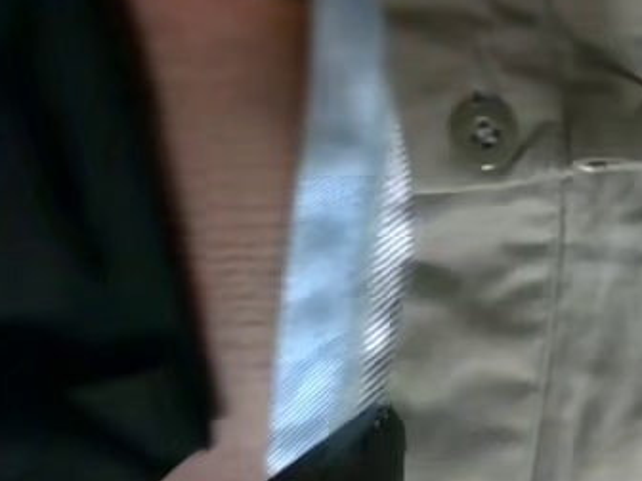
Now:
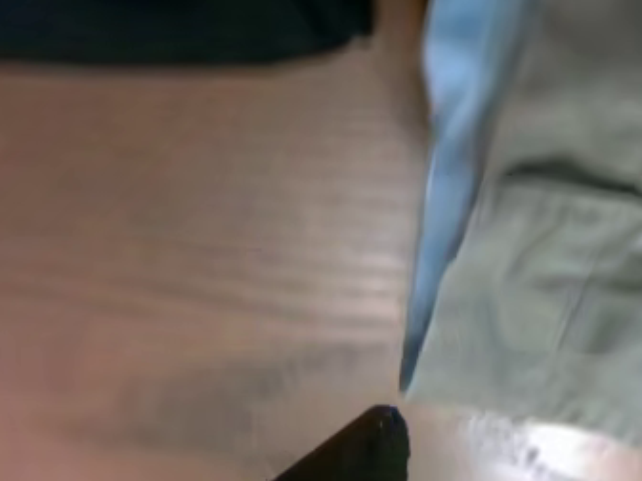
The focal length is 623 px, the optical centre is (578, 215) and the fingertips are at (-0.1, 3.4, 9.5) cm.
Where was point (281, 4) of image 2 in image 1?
[99, 468]
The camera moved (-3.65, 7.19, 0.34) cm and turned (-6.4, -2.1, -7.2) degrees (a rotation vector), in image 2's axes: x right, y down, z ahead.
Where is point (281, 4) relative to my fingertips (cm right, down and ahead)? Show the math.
In image 1: (99, 468)
Lens distortion: small
Corrected for the turn = (99, 468) rotated by (6.4, 2.1, 7.2) degrees = (127, 329)
Disparity in y = 329 − 4 = 325 px
Pixels from centre = 329 − 215 = 114 px
Depth = (focal length × move down − pixels from centre × move ahead) ÷ disparity = (623 × 7.19 − 114 × 0.34) ÷ 325 = (4479.37 − 38.76) ÷ 325 = 4440.61 ÷ 325 = 13.7 cm
Right of the camera = (x − centre x) × depth ÷ focal length = (281 − 578) × 13.7 ÷ 623 = -6.5 cm
Down from the camera = (y − centre y) × depth ÷ focal length = (4 − 215) × 13.7 ÷ 623 = -4.6 cm
From the fingertips = (right, down, depth) − fingertips = (-6.5, -4.6, 13.7) − (-0.1, 3.4, 9.5) = (-6.4, -8.0, 4.2) cm
Would the fingertips close on that exact spot? no
